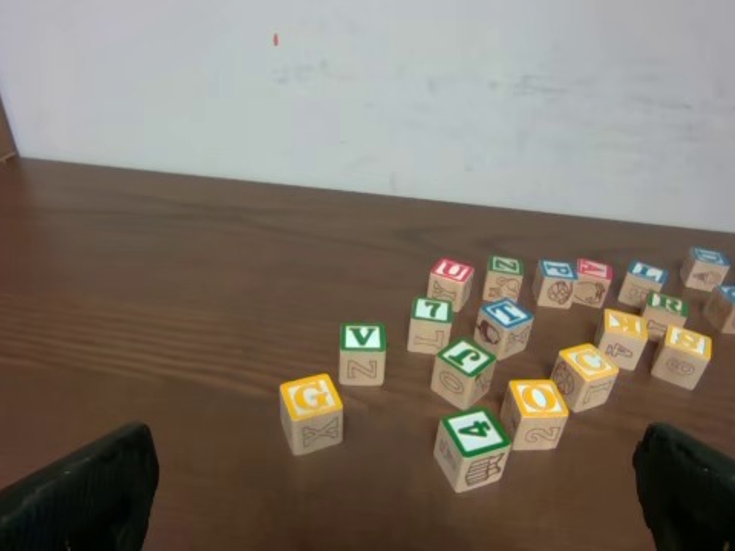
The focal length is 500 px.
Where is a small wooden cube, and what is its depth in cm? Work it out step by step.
Location: (313, 407)
Edges: (303, 378), (320, 449)
Size in the image = sqrt((320 - 303)**2 + (449 - 378)**2) = 73 px
True size ~ 4.2 cm
Depth = focal length * true size / size in the image = 500 * 4.2 / 73 = 28.8 cm
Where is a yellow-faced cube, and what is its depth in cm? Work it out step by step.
Location: (683, 357)
Edges: (673, 383), (692, 332)
Size in the image = sqrt((692 - 673)**2 + (383 - 332)**2) = 54 px
True size ~ 4.0 cm
Depth = focal length * true size / size in the image = 500 * 4.0 / 54 = 37.0 cm
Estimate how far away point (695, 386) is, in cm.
36.2
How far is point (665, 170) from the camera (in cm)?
57.9
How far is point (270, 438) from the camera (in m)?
0.295
